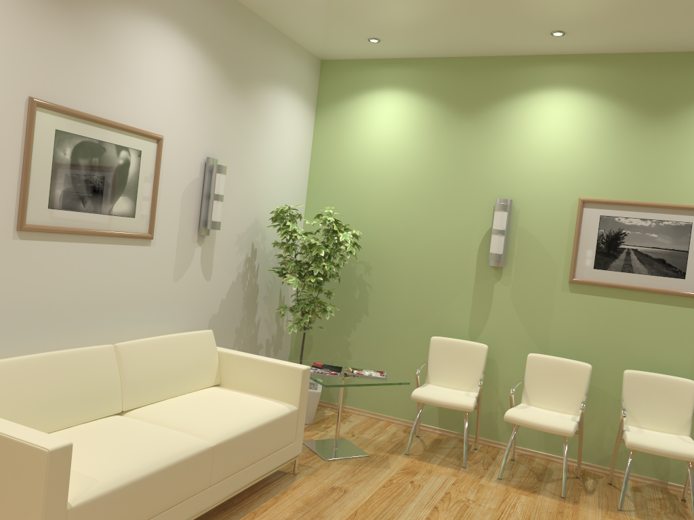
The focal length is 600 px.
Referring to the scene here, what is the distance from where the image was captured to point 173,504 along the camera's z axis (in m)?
2.89

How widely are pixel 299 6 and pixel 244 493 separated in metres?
3.49

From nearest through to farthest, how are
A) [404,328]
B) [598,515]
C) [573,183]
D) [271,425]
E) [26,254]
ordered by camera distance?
[26,254] < [271,425] < [598,515] < [573,183] < [404,328]

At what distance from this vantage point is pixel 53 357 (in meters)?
3.04

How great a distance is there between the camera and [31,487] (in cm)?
223

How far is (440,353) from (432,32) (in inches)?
104

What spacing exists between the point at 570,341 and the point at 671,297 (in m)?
0.82

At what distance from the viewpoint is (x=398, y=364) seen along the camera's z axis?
552cm

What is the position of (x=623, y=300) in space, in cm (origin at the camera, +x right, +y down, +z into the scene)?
(219, 32, 476)

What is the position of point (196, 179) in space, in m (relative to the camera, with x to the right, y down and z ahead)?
(-1.10, -0.59, 4.40)

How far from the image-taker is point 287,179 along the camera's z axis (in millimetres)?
5571

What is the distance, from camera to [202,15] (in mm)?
4245

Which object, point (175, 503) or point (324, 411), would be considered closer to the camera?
point (175, 503)

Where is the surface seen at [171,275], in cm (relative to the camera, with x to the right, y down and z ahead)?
(-125, 11, 426)

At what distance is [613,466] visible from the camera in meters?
4.51

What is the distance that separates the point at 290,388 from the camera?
4.03 m

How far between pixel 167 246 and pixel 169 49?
1324 mm

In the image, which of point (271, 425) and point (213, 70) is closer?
point (271, 425)

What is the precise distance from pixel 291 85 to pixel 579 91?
2.47 metres

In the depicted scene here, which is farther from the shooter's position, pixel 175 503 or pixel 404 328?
pixel 404 328

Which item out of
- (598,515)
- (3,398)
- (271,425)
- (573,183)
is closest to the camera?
(3,398)

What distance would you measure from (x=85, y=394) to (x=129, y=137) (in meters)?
1.60

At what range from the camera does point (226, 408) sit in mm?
3655
